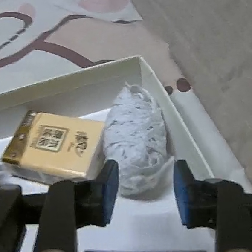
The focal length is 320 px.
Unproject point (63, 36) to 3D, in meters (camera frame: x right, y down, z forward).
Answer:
(-0.072, -0.100, 0.346)

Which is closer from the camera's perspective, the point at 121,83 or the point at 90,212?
the point at 90,212

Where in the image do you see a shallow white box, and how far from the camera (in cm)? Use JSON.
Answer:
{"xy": [176, 127], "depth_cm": 22.5}

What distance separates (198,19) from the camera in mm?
394

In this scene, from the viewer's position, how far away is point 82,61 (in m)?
0.33

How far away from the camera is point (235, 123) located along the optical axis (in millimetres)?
294

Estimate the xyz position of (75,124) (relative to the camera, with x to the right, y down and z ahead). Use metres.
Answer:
(-0.040, -0.001, 0.251)

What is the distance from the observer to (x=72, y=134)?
0.24m

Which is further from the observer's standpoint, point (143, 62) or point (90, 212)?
point (143, 62)

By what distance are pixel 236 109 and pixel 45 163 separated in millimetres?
191

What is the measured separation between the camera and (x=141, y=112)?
23.0 cm

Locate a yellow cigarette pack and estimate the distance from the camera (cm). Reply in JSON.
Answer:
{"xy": [56, 149], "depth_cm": 23.6}

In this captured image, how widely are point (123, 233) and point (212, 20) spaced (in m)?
0.30

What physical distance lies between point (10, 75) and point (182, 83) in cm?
18.4

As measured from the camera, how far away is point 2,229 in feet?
0.24

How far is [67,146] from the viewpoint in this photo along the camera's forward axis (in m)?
0.24

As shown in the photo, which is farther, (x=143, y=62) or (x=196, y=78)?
(x=196, y=78)

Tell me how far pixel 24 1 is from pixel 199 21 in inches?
9.80

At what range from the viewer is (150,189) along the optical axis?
0.24 m
